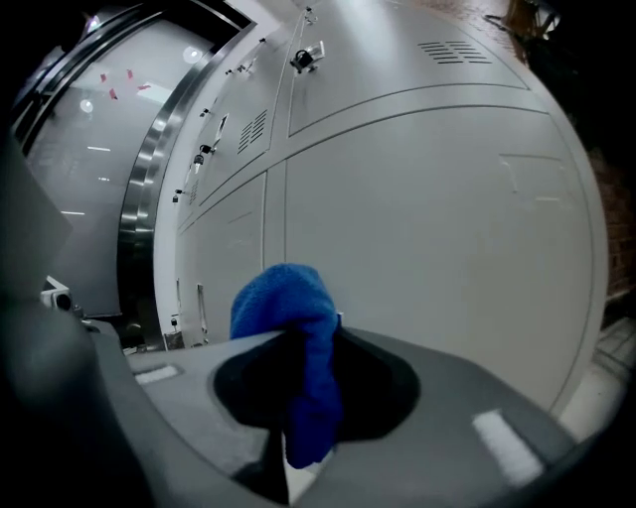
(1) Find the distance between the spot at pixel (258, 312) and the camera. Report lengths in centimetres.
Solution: 8.4 centimetres or so.
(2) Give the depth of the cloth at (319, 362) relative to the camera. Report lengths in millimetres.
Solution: 89 millimetres from the camera.
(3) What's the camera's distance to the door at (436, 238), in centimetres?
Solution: 7.6 centimetres from the camera.
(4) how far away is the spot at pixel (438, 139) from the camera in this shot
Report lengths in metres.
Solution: It's roughly 0.072 metres from the lens.
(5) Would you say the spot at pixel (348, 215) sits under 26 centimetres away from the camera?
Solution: yes
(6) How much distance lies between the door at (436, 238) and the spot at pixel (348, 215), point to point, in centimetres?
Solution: It comes to 6.1 centimetres.
